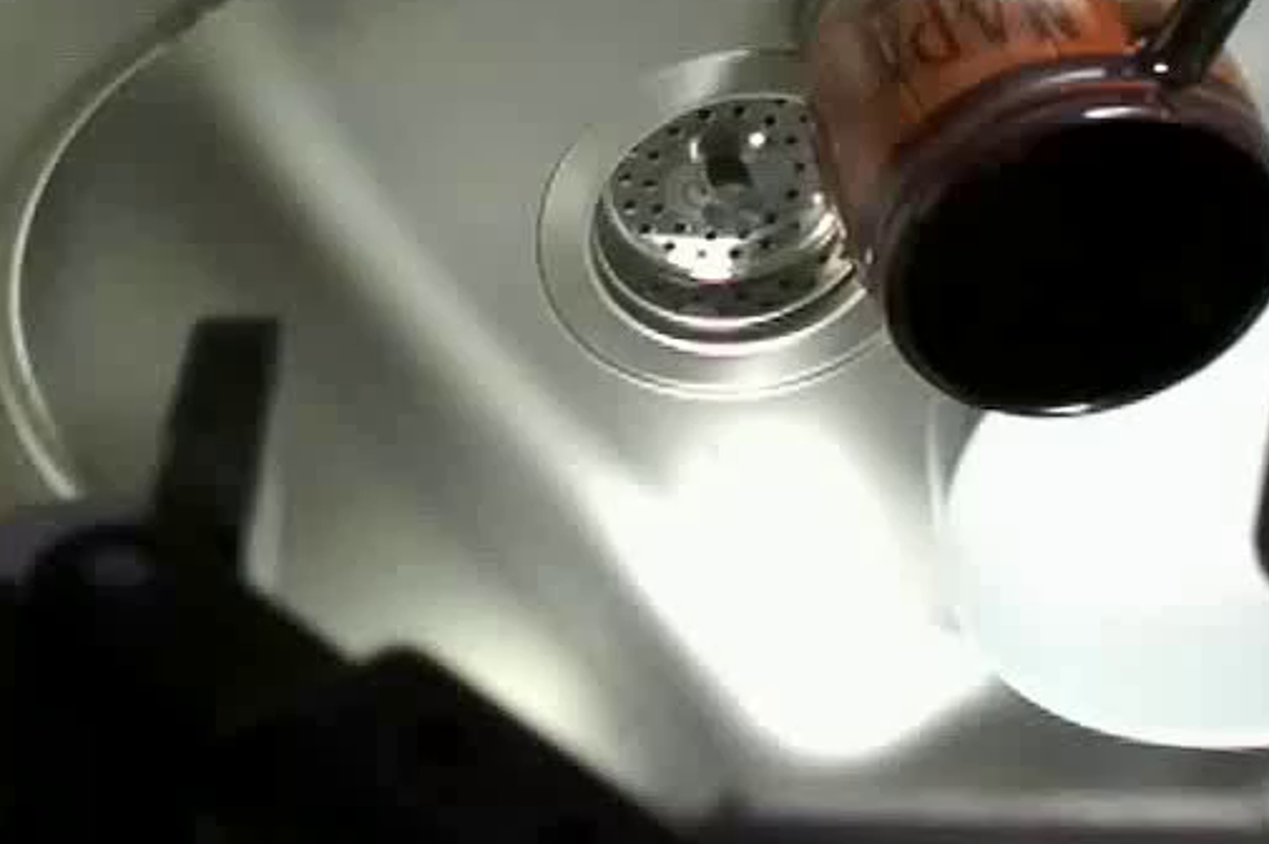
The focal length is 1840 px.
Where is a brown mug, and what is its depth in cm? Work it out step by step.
Location: (1051, 164)
Endpoints: (844, 217), (1221, 59)
Size in pixels = √((1221 - 844)² + (217 - 59)²) = 409 px
Real size ≈ 8.4 cm
Distance = focal length · real size / size in pixels = 1840 · 8.4 / 409 = 37.8 cm
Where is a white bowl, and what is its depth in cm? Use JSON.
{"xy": [1132, 621], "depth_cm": 53.4}
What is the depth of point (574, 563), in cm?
54.6
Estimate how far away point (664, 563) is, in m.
0.55
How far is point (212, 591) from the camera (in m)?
0.11
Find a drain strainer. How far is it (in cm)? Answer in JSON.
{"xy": [717, 239], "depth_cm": 49.6}
